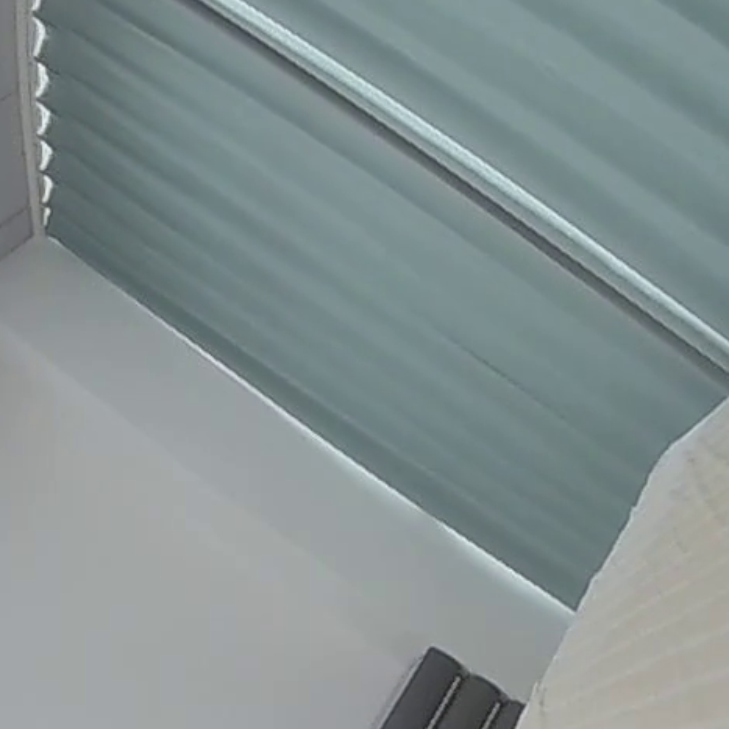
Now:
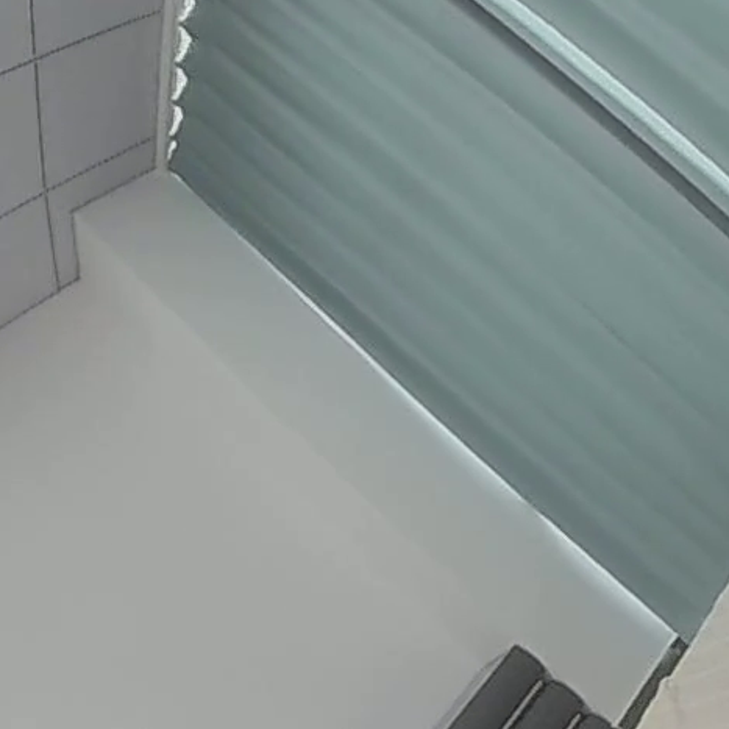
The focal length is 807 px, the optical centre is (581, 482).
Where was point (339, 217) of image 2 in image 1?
[212, 269]
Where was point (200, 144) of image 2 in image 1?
[71, 208]
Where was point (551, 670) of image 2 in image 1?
[468, 667]
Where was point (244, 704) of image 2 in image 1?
out of view
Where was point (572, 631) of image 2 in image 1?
[484, 628]
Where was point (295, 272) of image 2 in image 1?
[179, 321]
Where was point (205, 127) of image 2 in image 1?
[73, 192]
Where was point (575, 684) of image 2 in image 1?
[492, 677]
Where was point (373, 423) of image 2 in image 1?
[272, 457]
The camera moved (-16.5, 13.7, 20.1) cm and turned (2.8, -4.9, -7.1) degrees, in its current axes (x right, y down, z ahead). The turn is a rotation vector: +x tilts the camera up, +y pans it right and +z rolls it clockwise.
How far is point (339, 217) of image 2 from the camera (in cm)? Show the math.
Match in image 1: (212, 269)
Lens distortion: too large to triangulate
Depth ≈ 269.7 cm
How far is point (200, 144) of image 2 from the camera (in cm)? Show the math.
Match in image 1: (71, 208)
Lens distortion: too large to triangulate
Depth ≈ 286.2 cm
